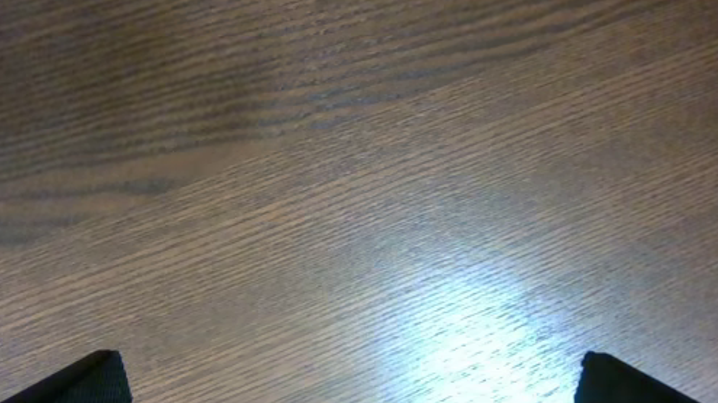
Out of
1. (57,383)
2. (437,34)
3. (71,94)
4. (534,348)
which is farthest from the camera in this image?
(534,348)

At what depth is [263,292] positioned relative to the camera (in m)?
0.19

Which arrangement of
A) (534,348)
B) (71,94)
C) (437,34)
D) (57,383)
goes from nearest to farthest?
(57,383)
(71,94)
(437,34)
(534,348)

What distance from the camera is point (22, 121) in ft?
0.54

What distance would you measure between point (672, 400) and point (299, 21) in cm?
16.5

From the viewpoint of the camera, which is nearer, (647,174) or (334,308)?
(334,308)

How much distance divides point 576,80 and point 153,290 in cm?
19.9

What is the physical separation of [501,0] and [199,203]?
0.15m

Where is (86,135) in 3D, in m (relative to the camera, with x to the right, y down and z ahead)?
(-0.100, -0.024, 0.169)

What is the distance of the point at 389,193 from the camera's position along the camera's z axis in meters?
0.20

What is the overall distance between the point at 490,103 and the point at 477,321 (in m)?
0.10

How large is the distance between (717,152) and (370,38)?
0.18m

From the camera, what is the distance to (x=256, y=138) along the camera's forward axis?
18.2 centimetres

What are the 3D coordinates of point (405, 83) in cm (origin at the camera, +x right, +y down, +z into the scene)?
(1.9, -4.8, 19.3)

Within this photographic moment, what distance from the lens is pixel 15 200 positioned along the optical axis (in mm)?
166

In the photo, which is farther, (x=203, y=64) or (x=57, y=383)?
(x=203, y=64)

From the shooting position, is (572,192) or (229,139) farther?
(572,192)

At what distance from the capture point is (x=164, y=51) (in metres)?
0.17

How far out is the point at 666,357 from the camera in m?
0.23

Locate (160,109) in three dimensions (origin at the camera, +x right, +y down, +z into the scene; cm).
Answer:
(-7.4, -3.4, 17.4)

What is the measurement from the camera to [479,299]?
0.684 ft

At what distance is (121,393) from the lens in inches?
3.63

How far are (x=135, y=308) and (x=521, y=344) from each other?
16.6 cm
